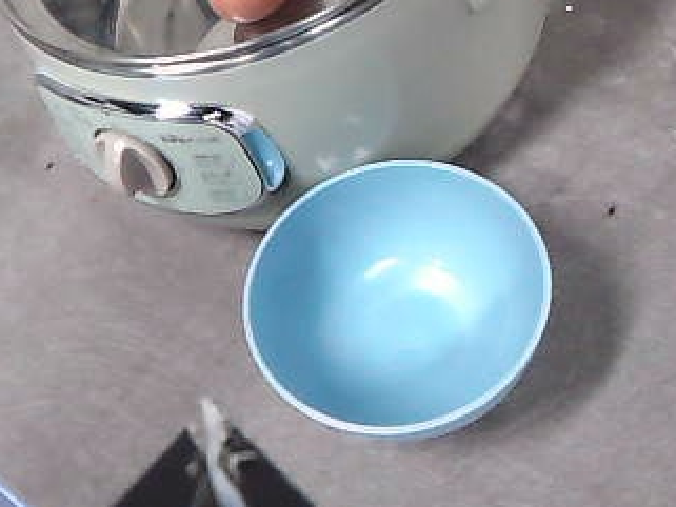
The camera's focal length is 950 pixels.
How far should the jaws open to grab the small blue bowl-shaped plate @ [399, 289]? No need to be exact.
about 12 cm
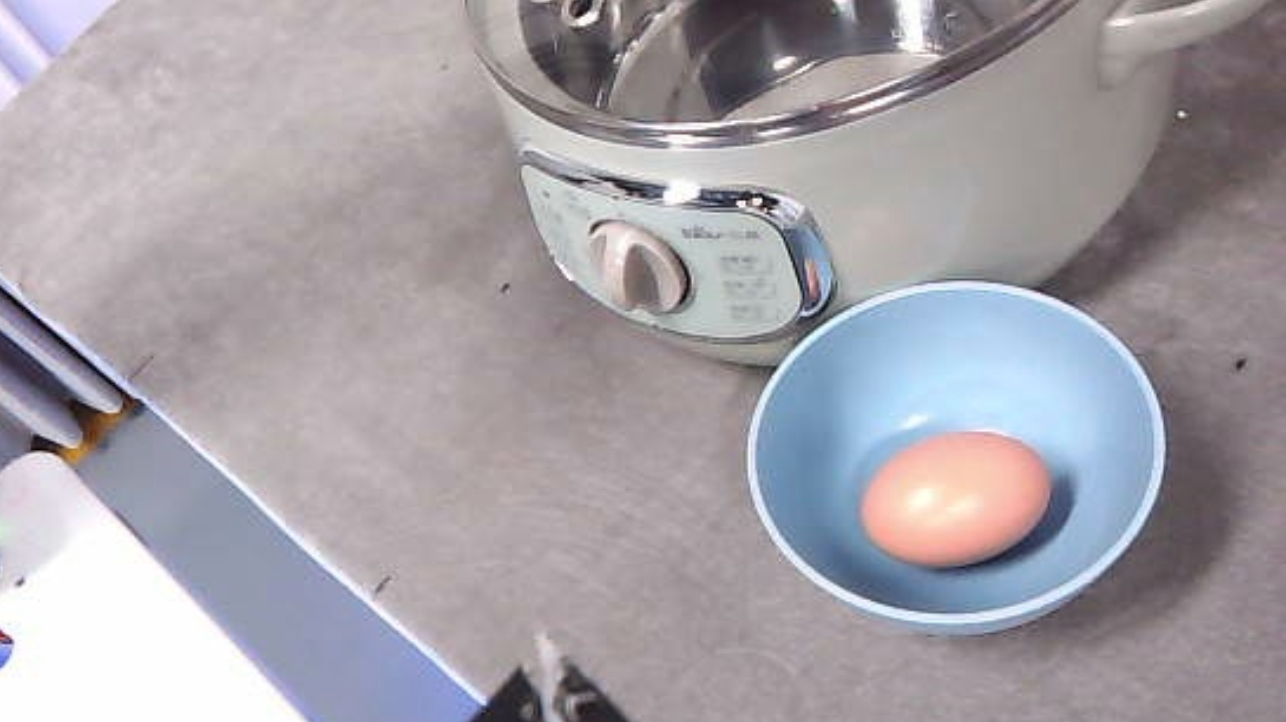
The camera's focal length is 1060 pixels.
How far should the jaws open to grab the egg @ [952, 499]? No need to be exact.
about 4 cm
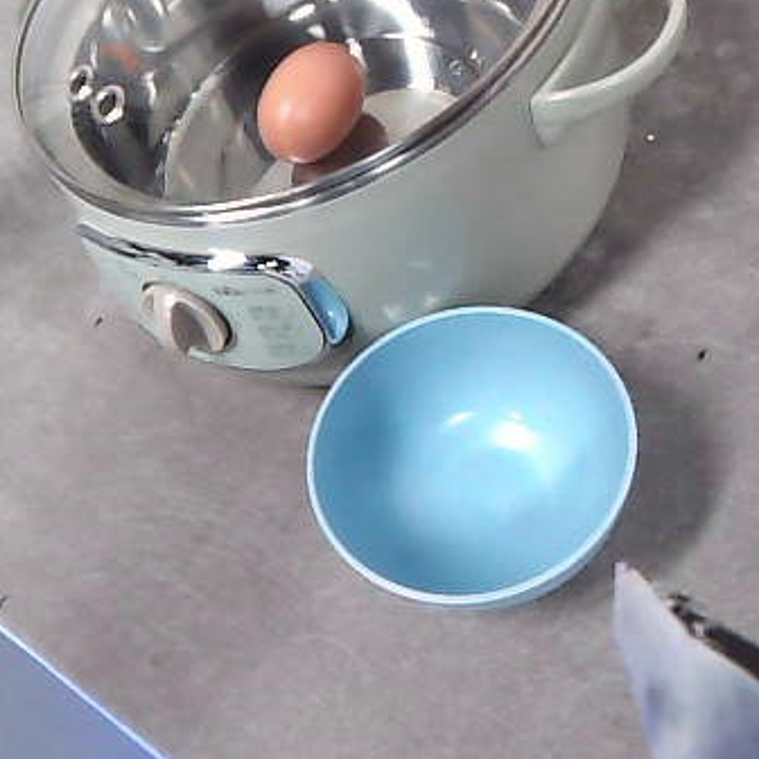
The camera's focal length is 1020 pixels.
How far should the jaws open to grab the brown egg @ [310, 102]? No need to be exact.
about 5 cm
